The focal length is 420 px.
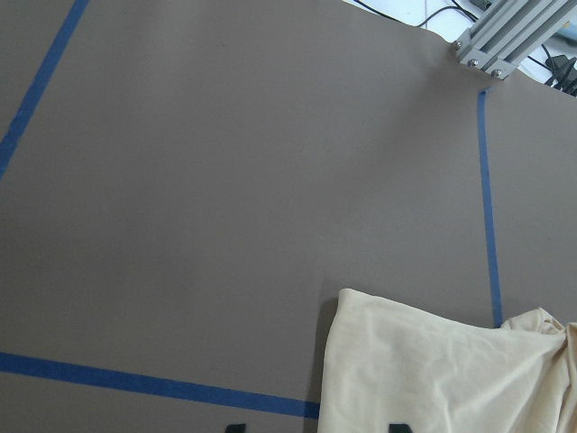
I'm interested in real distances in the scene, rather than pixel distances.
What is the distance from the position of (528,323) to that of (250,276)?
0.808 feet

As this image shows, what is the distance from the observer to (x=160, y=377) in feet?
0.85

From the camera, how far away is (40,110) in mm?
297

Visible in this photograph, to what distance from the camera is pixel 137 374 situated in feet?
0.83

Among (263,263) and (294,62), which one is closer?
(263,263)

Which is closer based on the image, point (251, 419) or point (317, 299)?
point (251, 419)

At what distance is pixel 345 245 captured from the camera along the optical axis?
0.34 metres

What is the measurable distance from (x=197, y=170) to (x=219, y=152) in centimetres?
2.4

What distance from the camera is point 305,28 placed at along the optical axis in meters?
0.41

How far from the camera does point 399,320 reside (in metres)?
0.32

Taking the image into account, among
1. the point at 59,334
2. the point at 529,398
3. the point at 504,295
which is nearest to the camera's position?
the point at 59,334

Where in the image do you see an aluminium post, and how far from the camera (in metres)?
(491,41), 0.440 metres

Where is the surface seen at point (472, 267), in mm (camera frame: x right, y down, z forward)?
(162, 43, 369)

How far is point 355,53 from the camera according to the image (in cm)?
42.3

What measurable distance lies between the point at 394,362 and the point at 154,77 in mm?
288

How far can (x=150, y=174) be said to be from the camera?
305mm

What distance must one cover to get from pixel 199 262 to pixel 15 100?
0.17m

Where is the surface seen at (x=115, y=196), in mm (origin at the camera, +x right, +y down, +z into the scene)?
(-120, -16, 291)
